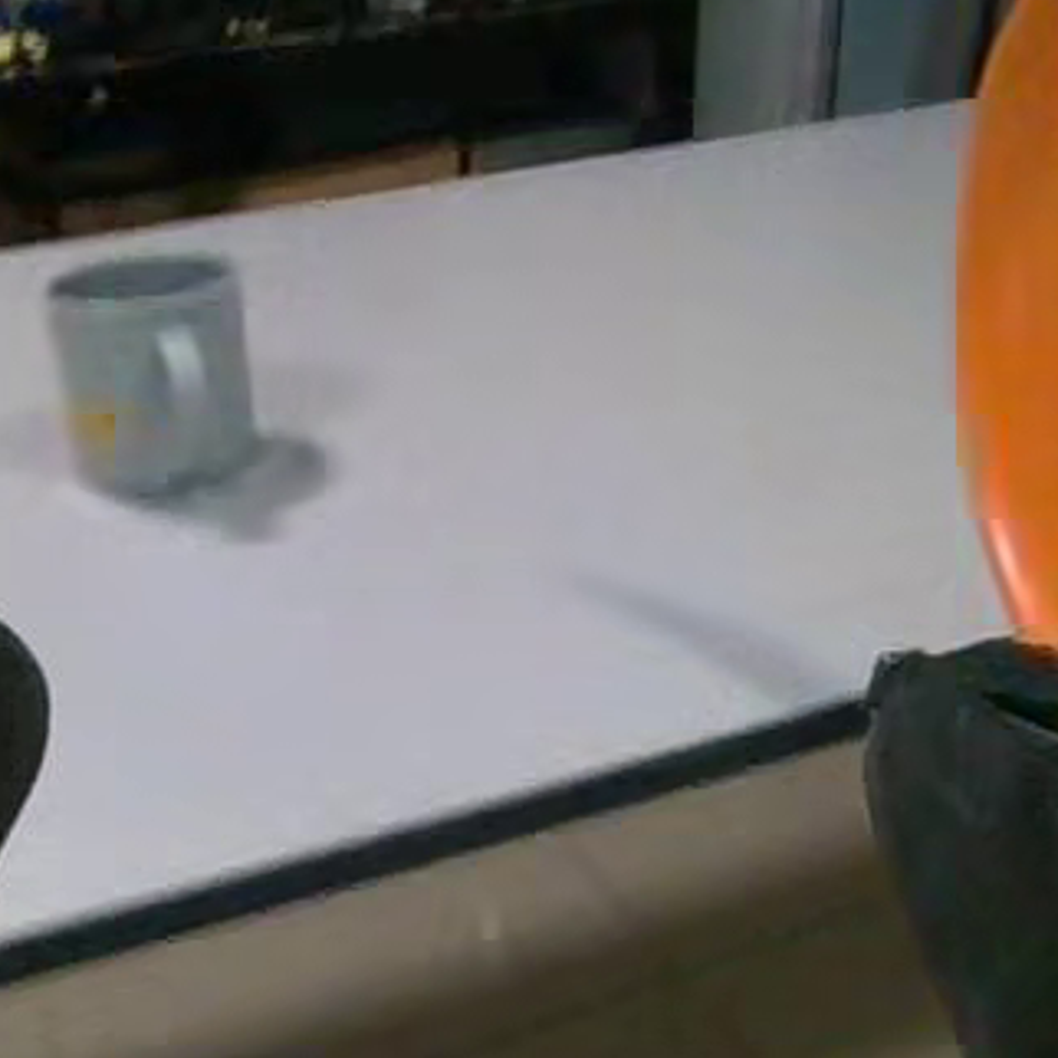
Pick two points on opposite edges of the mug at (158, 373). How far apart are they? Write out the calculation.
Physical size ≈ 6.9 cm
Edges: (65, 387), (244, 362)
Apparent size = sqrt((244 - 65)^2 + (387 - 362)^2) = 181 px
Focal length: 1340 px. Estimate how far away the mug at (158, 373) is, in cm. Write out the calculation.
Distance = focal length * physical size / apparent size = 1340 * 6.9 / 181 = 51.1 cm
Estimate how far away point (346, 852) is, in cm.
33.5
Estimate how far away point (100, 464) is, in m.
0.525
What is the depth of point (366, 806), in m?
0.347
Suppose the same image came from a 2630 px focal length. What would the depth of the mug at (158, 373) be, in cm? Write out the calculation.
Distance = focal length * physical size / apparent size = 2630 * 6.9 / 181 = 100.3 cm
